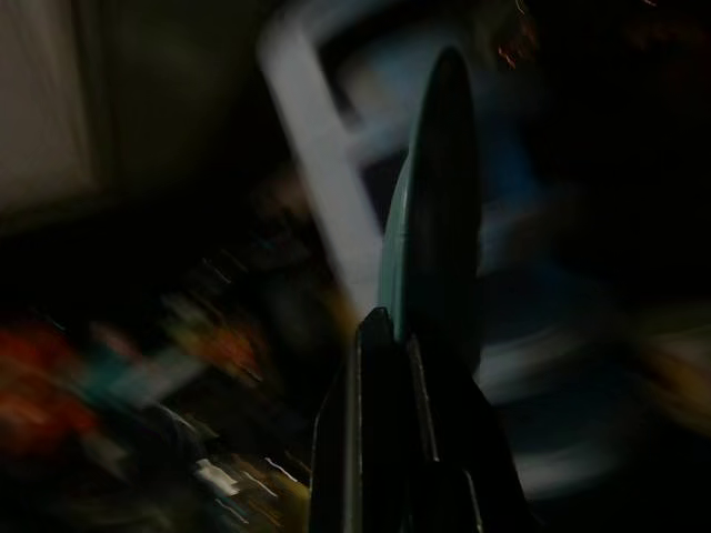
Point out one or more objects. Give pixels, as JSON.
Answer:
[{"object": "plate", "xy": [439, 212]}, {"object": "blurred rack", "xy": [323, 189]}]

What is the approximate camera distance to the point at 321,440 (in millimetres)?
72

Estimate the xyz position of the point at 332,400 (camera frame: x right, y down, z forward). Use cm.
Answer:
(-0.4, 2.4, 7.8)

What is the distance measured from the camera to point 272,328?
2.644ft

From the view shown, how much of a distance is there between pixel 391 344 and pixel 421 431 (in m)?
0.021

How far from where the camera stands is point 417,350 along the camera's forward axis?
8.7 cm

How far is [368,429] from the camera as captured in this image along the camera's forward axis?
0.231 ft

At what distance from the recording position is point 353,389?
0.077 m

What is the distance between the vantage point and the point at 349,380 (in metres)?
0.080

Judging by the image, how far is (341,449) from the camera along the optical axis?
69 millimetres

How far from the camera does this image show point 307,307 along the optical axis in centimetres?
81.1

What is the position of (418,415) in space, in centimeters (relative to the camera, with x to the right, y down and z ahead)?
(1.0, 2.6, 7.4)
